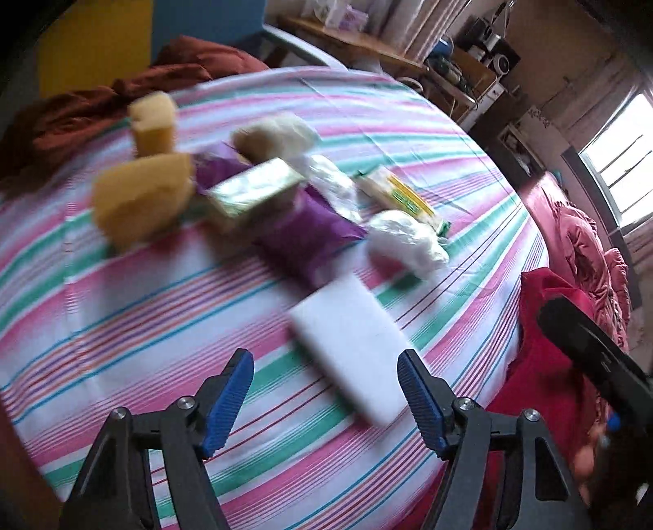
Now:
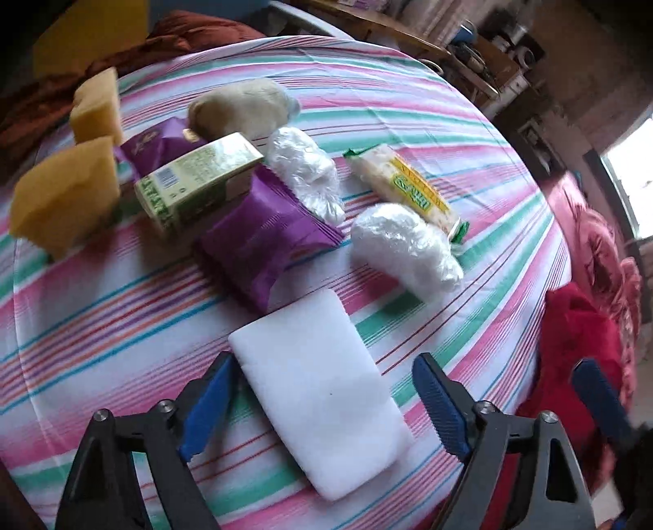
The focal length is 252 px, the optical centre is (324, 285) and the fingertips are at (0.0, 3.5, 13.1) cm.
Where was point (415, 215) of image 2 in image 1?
[410, 217]
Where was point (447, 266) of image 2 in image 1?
[436, 250]
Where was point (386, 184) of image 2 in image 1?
[387, 197]
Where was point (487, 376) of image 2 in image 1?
[477, 338]
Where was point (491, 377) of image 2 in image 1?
[481, 338]
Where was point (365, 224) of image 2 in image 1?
[376, 225]
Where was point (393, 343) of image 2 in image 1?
[403, 309]
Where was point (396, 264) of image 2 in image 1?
[401, 251]
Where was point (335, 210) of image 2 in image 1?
[354, 216]
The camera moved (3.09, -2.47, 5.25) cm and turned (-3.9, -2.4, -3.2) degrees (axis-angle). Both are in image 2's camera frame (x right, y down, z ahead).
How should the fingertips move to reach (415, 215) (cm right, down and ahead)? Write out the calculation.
Same point in image 1: (410, 217)
Lens distortion: too large to triangulate
Depth by eye ~ 13.8 cm
Right of the camera ~ 5.4 cm
Down from the camera ~ -4.2 cm
Offset = (right, down, depth) - fingertips = (5.4, -4.2, 13.8) - (0.0, 3.5, 13.1) = (5.4, -7.7, 0.7) cm
Is that point where the fingertips would close? no
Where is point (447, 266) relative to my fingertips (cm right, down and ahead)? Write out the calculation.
Same point in image 1: (436, 250)
Lens distortion: small
Corrected for the turn = (436, 250) rotated by (3.9, 2.4, 3.2) degrees = (453, 238)
Shift in y = 238 - 266 = -28 px
Pixels from centre = 238 - 285 = -47 px
Depth = (focal length * move down - pixels from centre * move ahead) / shift = (252 * (-2.47) - (-47) * 5.25) / (-28) = (-622.44 - (-246.75)) / (-28) = -375.69 / (-28) = 13.4 cm
Right of the camera ~ 7.2 cm
Down from the camera ~ -1.1 cm
Offset = (right, down, depth) - fingertips = (7.2, -1.1, 13.4) - (0.0, 3.5, 13.1) = (7.2, -4.6, 0.3) cm
Is that point where the fingertips would close? no
